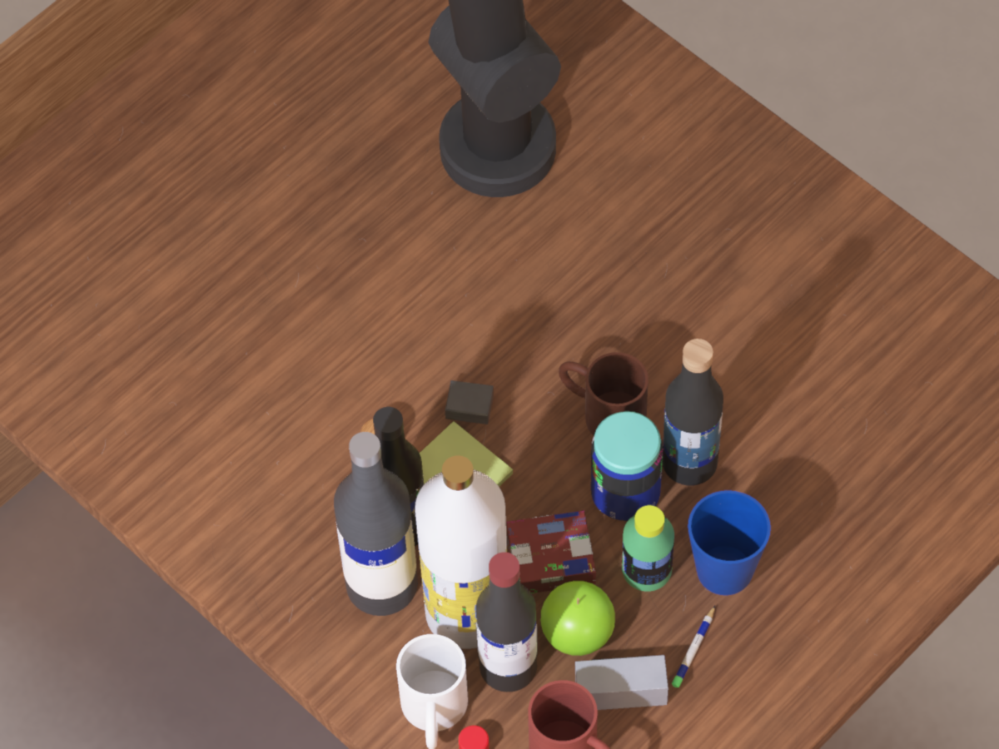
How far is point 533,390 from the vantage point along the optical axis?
3214 millimetres

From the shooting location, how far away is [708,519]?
10.043ft

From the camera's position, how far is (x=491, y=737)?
3.008 meters

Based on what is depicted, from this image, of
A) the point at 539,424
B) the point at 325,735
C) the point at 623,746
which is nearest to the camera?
the point at 623,746

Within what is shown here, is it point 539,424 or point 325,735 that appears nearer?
point 539,424

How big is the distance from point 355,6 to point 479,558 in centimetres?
87.2

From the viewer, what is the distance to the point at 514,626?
114.50 inches

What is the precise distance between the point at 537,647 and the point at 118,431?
0.524 meters

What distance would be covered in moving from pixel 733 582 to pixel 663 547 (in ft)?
0.295

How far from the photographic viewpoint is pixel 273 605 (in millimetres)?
3089

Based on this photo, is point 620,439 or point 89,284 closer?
point 620,439

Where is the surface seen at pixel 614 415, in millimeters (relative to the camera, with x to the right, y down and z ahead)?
(120, 43, 3061)

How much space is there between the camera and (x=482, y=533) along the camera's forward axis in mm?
2856

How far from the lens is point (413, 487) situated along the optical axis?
301.2 centimetres

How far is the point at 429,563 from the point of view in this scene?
9.585ft

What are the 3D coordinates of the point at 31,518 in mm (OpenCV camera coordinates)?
(-619, 191, 3888)

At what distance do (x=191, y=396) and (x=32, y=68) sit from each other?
0.426m
